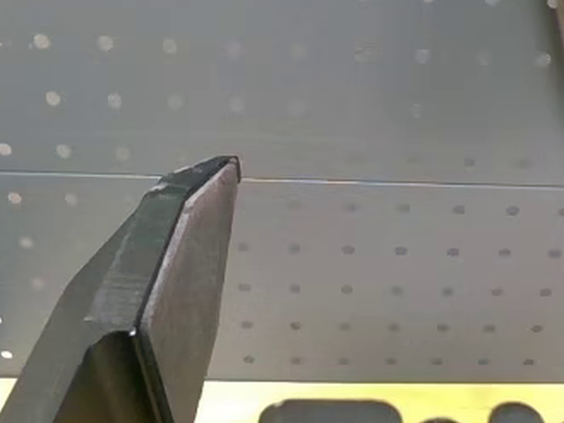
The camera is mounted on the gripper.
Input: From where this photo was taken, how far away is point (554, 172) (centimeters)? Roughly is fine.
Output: 28 cm
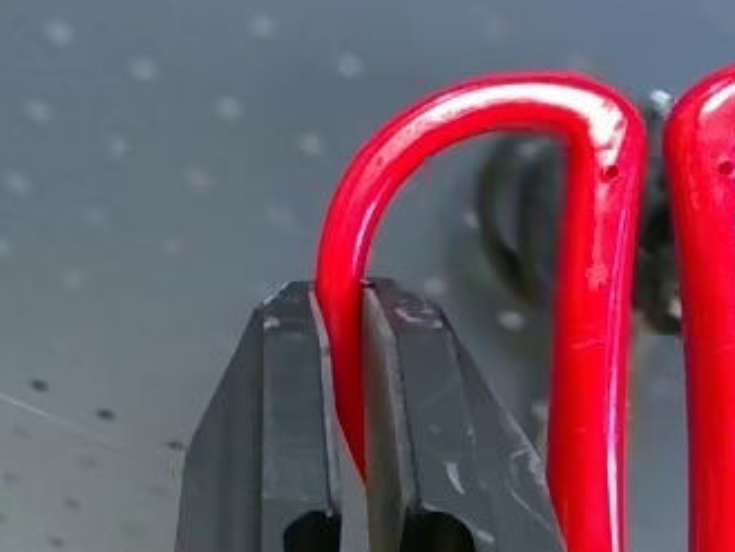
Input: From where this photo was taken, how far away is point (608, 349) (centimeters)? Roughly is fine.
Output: 11 cm
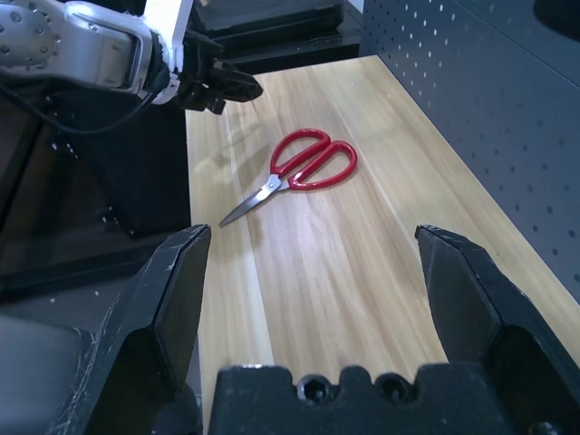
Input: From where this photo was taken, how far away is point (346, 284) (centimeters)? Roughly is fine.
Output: 29 cm
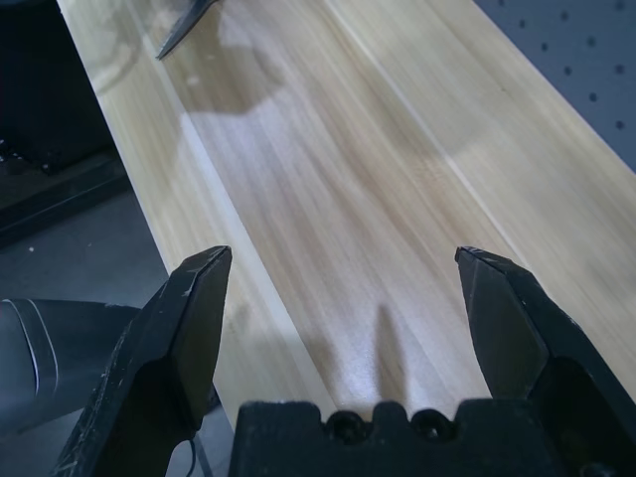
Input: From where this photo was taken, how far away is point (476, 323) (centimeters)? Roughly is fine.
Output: 11 cm
